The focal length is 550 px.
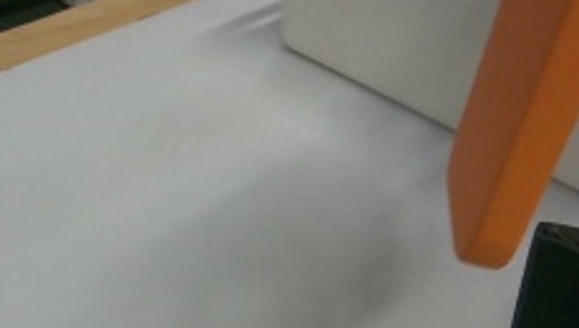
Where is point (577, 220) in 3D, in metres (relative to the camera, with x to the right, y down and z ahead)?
(0.152, 0.032, 0.320)

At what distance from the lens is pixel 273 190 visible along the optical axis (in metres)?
0.312

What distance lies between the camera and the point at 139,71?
1.294 feet

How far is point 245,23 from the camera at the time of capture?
46.2 centimetres

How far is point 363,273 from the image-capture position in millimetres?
273

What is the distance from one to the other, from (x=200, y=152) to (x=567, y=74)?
0.745 feet

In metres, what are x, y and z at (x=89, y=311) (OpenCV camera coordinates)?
(-0.091, 0.067, 0.235)

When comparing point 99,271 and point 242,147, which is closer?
point 99,271

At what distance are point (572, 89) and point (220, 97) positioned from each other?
267 millimetres

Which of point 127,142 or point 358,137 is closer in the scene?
point 127,142

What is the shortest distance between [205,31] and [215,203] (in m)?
0.197

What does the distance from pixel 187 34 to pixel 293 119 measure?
137mm

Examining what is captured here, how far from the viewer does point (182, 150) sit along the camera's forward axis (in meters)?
0.331

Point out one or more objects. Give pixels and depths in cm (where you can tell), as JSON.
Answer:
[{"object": "case", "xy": [545, 79], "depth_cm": 13.7}, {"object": "tray", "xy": [469, 56]}]

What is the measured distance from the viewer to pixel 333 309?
0.834 ft

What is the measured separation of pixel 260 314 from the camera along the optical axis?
0.247 m

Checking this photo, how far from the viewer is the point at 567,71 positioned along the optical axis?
0.446 ft

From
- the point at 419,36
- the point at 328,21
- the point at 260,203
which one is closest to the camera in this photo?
the point at 260,203
